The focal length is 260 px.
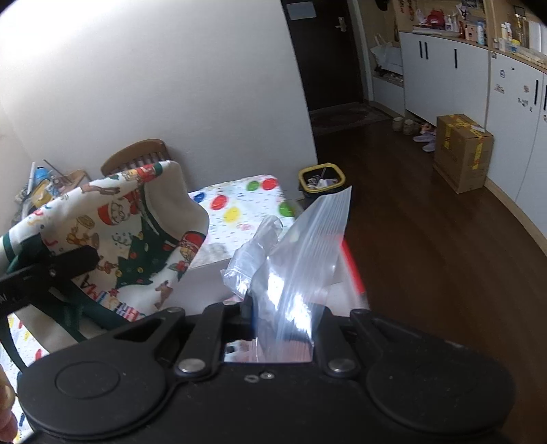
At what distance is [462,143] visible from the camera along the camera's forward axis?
1100 millimetres

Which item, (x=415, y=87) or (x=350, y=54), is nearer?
(x=415, y=87)

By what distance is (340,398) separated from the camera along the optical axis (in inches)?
1.92

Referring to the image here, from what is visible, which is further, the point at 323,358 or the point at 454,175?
the point at 454,175

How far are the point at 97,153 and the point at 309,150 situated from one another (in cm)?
117.0

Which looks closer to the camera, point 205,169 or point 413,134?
point 205,169

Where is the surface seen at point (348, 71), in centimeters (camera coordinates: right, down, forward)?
(89.5, -180.4, 232.5)

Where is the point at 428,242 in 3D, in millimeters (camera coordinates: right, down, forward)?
(843, 52, 1157)

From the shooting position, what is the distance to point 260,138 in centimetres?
124.5

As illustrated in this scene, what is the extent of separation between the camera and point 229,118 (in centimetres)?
114.2

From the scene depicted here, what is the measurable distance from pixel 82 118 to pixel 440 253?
1966mm

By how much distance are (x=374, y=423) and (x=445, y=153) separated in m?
1.798

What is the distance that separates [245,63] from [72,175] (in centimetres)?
110.5

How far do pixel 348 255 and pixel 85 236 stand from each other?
0.813ft

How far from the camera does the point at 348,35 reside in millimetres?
2028

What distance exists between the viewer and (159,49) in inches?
33.06

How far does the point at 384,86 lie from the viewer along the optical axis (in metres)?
2.126

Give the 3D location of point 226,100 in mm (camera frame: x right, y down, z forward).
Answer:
(-200, -624, 1077)

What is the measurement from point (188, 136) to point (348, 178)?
1.089m

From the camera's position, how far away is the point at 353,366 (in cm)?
5.9

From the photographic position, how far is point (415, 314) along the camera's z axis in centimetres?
93.5

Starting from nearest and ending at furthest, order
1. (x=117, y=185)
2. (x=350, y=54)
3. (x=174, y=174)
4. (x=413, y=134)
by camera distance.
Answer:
(x=117, y=185), (x=174, y=174), (x=413, y=134), (x=350, y=54)

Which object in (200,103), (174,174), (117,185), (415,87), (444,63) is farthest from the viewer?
(415,87)
